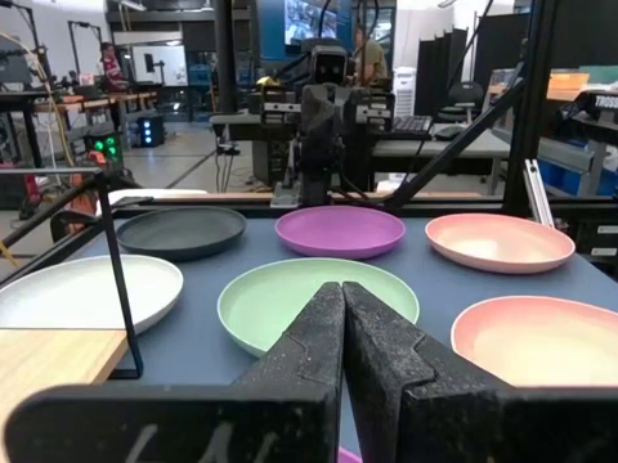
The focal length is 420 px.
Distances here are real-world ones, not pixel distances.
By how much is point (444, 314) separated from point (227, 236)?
0.34 metres

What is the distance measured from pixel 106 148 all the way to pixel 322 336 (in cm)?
426.8

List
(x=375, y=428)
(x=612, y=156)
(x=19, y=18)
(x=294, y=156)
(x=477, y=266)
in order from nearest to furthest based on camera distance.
1. (x=375, y=428)
2. (x=477, y=266)
3. (x=294, y=156)
4. (x=612, y=156)
5. (x=19, y=18)

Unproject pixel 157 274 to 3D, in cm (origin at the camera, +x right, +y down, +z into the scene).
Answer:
(-18.1, 5.2, 49.6)

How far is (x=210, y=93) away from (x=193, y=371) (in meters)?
5.14

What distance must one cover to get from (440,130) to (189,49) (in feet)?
14.59

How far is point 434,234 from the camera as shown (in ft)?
2.07

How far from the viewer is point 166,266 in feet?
1.64

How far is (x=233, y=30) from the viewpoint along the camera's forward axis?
3.592ft

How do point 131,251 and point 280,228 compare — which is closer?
point 131,251

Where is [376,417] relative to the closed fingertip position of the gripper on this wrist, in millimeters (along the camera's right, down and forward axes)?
(3, 12, -37)

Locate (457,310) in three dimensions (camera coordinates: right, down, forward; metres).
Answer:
(0.158, 0.084, 0.442)

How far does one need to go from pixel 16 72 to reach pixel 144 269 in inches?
143.10

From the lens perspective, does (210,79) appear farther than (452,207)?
Yes

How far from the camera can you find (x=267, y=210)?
29.51 inches

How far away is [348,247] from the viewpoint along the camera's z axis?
1.977 feet

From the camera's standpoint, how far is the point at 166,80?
485.7cm

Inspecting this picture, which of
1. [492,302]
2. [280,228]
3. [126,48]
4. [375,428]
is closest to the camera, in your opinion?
[375,428]

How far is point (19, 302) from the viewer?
1.425 feet

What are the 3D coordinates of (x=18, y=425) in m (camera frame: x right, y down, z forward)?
(-0.024, 0.016, 0.034)

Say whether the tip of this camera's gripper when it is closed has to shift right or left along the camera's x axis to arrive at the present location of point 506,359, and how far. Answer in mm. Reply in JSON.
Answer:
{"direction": "right", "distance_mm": 160}

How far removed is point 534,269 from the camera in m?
0.51

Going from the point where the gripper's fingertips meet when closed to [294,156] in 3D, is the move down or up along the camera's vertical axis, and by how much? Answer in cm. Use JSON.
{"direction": "up", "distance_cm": 15.3}

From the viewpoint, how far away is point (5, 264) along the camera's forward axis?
2299 mm

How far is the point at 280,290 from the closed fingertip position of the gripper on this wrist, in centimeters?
36.3

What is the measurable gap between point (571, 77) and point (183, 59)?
4.05m

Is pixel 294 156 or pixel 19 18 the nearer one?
pixel 294 156
